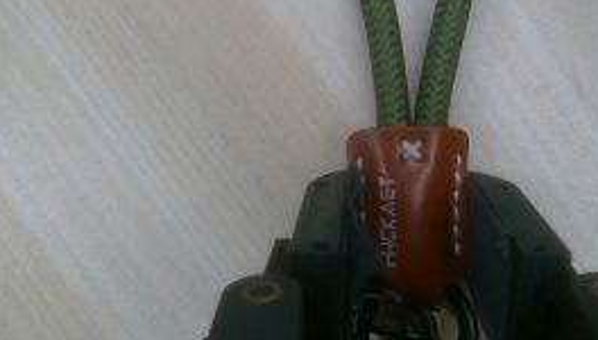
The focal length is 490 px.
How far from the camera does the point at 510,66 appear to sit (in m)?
0.113

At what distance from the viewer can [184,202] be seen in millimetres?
130

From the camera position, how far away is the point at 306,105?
0.406 ft

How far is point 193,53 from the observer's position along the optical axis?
13.0 cm

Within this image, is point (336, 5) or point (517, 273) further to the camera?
point (336, 5)

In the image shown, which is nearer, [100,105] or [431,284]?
[431,284]

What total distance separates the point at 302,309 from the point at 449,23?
5.8 cm

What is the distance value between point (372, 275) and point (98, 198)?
0.081 metres

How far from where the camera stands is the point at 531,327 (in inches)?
2.69

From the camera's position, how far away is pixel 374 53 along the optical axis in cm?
9.1

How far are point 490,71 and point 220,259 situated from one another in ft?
0.267

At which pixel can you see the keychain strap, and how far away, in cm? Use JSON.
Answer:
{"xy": [408, 214], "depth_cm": 8.6}

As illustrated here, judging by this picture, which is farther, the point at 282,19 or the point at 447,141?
the point at 282,19

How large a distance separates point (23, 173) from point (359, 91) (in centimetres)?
9.1

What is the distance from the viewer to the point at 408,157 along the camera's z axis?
0.085 m

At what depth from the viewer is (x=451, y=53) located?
0.089 meters

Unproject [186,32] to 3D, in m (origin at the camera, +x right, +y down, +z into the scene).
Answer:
(-0.028, -0.035, 0.131)

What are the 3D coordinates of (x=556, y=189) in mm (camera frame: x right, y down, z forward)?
(61, 5, 110)
